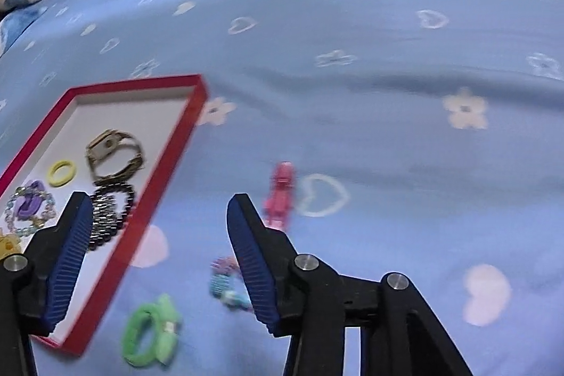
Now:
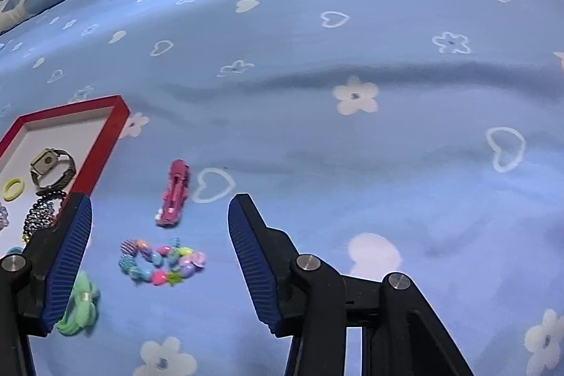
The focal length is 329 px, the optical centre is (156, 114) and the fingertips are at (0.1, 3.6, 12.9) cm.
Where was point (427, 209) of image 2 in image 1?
[533, 242]
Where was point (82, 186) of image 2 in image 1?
[157, 180]
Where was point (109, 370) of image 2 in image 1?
out of view
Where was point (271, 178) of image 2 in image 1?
[388, 193]
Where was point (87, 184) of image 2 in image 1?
[162, 178]
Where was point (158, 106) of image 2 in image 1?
[246, 92]
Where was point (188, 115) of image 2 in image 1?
[284, 107]
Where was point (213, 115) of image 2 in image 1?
[315, 111]
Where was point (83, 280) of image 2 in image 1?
[166, 306]
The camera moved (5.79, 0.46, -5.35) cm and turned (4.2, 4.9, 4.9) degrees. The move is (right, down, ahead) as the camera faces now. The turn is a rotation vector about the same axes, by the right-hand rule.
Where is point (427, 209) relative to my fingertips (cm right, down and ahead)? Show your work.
In image 1: (533, 242)
Lens distortion: too large to triangulate
Depth by eye ≈ 15.1 cm
Right of the camera ≈ 17.5 cm
Down from the camera ≈ 6.1 cm
From the fingertips = (right, down, depth) - fingertips = (17.5, 6.1, 15.1) - (0.1, 3.6, 12.9) = (17.4, 2.5, 2.2) cm
Would the fingertips close on that exact spot? no
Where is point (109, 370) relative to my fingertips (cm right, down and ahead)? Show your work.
In image 1: out of view, so can't triangulate
Depth by eye ≈ 17.5 cm
Right of the camera ≈ -3.2 cm
Down from the camera ≈ 17.7 cm
From the fingertips = (right, down, depth) - fingertips = (-3.2, 17.7, 17.5) - (0.1, 3.6, 12.9) = (-3.3, 14.1, 4.6) cm
Would the fingertips close on that exact spot? no
